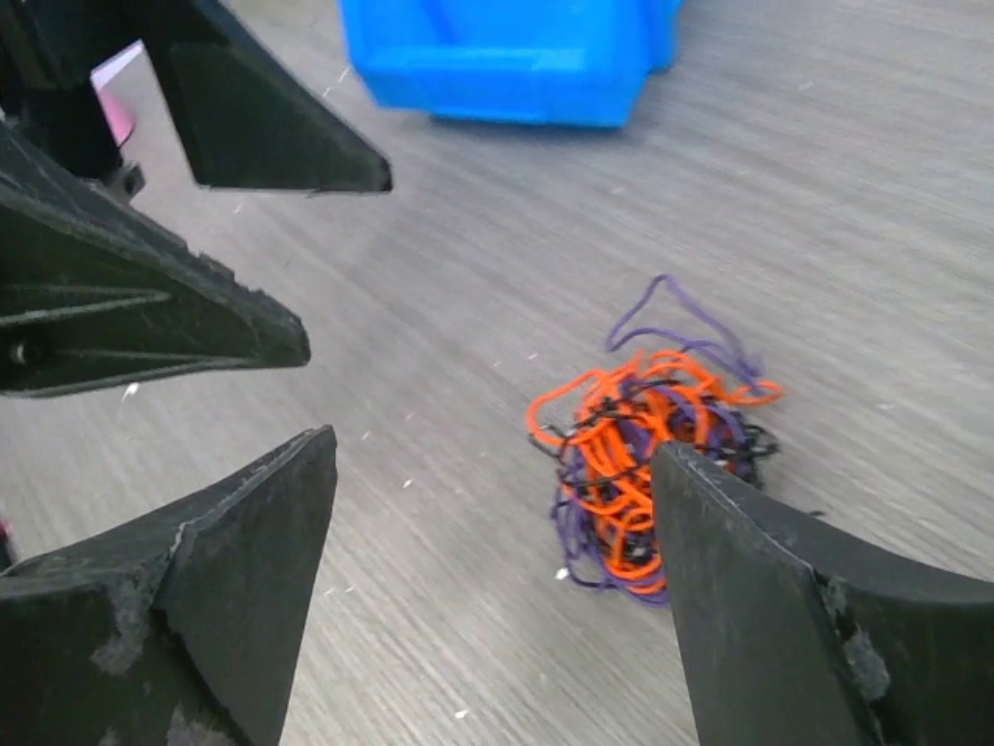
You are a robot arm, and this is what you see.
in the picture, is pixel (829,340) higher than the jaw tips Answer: yes
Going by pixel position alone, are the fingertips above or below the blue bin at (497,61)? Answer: below
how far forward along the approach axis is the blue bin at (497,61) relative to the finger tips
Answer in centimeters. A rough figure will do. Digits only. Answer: 24
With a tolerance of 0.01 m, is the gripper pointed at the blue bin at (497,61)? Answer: no
